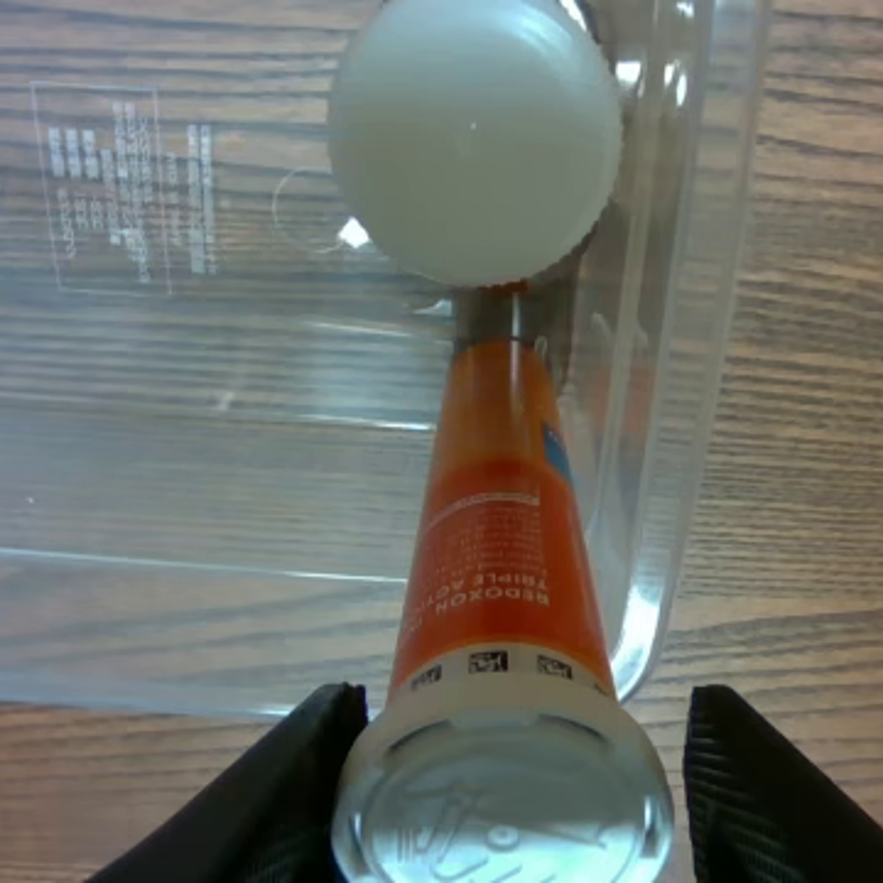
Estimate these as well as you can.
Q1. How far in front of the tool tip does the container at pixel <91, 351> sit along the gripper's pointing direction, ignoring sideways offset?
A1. 5.0 in

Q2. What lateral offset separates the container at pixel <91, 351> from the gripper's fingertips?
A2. left by 4.4 in

